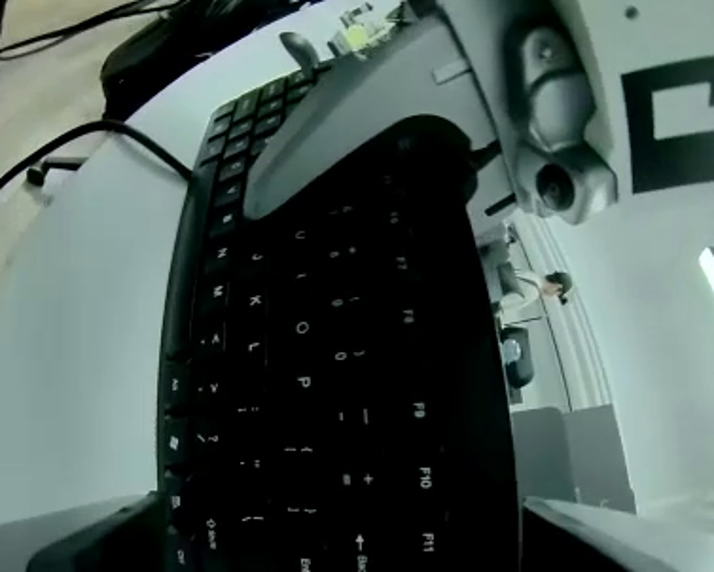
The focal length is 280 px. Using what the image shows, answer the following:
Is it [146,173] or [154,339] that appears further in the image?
[146,173]

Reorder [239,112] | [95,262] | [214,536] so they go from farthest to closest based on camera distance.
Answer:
[239,112]
[95,262]
[214,536]

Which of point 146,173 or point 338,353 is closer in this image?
point 338,353

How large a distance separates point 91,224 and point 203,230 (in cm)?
5.6

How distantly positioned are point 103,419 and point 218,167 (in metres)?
0.14

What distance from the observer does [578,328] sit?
2805 mm

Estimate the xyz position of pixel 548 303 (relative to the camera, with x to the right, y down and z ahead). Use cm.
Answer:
(236.5, 12.2, 325.7)

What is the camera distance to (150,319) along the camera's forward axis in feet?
0.40

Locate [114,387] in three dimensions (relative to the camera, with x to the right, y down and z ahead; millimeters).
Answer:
(-106, 38, 94)

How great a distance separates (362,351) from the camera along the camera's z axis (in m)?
0.10

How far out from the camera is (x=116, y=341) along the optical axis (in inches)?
4.05

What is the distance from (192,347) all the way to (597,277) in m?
4.03

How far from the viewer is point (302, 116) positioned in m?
0.09

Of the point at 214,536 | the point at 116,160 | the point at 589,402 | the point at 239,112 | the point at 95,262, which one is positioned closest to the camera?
the point at 214,536

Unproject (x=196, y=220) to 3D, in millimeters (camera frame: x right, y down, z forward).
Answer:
(-83, -38, 141)

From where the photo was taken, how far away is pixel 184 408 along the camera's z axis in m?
0.10

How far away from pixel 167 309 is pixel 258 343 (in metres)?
0.06

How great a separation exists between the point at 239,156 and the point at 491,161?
5.00 inches

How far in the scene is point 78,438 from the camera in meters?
0.07

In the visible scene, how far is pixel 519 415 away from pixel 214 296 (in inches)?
20.56

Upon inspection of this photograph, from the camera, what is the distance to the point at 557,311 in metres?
3.11

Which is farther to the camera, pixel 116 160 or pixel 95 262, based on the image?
pixel 116 160

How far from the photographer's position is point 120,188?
127 millimetres
